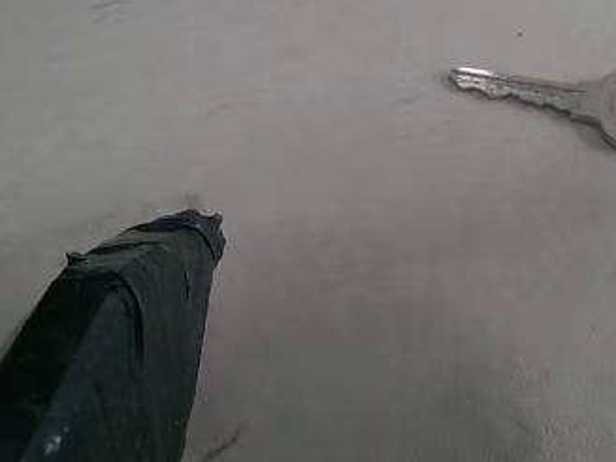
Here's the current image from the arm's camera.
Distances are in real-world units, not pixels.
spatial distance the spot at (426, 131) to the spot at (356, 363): 2 in
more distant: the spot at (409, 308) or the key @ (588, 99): the key @ (588, 99)
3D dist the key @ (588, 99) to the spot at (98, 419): 5 in
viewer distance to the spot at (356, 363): 5 in
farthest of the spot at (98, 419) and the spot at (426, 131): the spot at (426, 131)
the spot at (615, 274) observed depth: 5 in
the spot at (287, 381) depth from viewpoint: 5 in
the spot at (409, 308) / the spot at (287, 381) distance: 1 in
